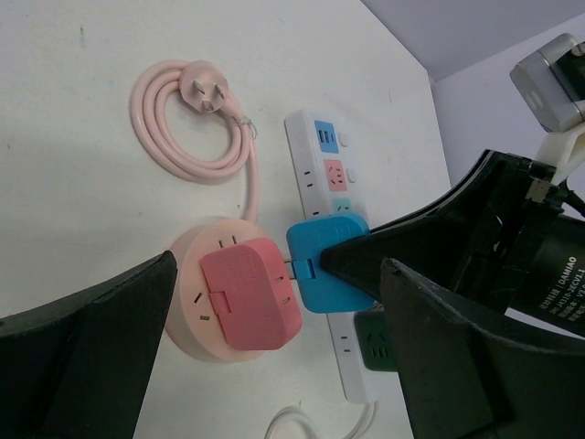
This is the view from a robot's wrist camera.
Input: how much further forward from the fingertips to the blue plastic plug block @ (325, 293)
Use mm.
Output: Approximately 36 millimetres.
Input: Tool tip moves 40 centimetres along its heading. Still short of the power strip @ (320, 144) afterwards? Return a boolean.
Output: False
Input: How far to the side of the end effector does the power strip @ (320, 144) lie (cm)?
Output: Right by 3.3 centimetres.
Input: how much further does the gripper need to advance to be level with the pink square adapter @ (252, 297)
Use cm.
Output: Approximately 1.5 centimetres.
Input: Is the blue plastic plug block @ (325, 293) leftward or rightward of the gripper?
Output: Right.
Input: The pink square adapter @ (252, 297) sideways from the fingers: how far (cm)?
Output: Left by 1.6 centimetres.
